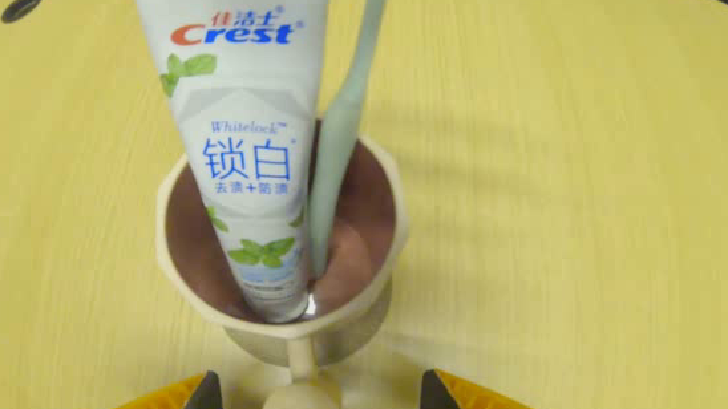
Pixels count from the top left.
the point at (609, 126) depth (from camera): 28.1 cm.
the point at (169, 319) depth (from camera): 21.9 cm.
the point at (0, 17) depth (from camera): 32.5 cm.
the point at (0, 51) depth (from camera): 30.2 cm.
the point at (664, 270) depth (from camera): 24.1 cm.
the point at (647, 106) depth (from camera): 29.2 cm.
